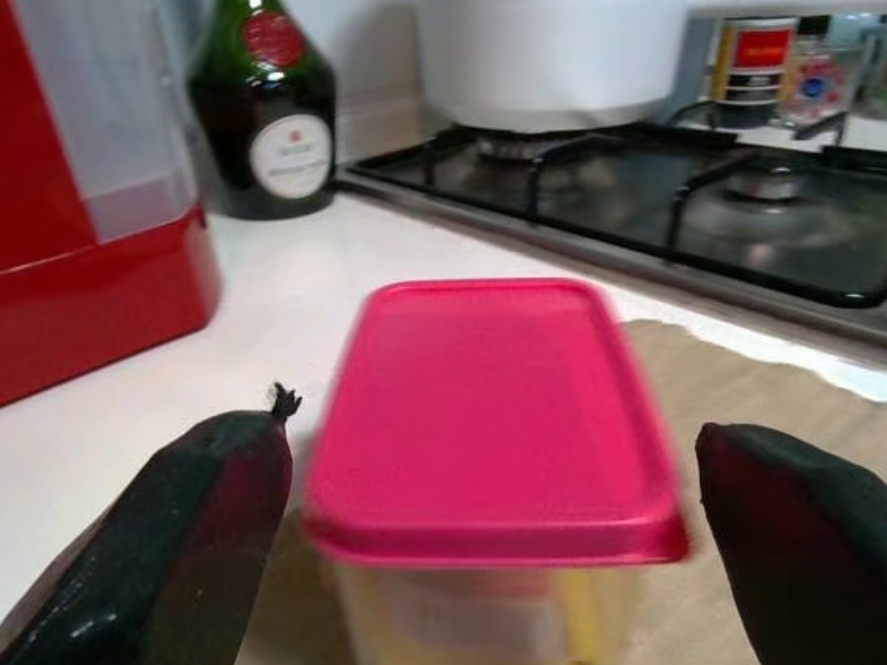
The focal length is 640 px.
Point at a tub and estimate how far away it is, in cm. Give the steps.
Pixel: (495, 522)
Endpoints: (301, 508), (681, 508)
Span in the image = 681 − 301 = 380 px
True span ≈ 6.3 cm
Distance = focal length × true span / span in the image = 640 × 6.3 / 380 = 10.6 cm
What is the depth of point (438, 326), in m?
0.157
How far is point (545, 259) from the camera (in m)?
0.362
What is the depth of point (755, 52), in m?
0.593
